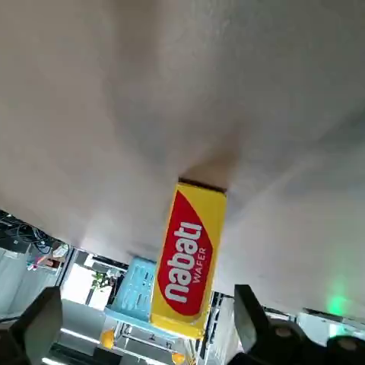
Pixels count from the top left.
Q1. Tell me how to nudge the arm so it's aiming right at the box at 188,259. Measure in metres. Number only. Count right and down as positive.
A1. 0.022, -0.005

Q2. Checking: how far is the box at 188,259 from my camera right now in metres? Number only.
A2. 0.181

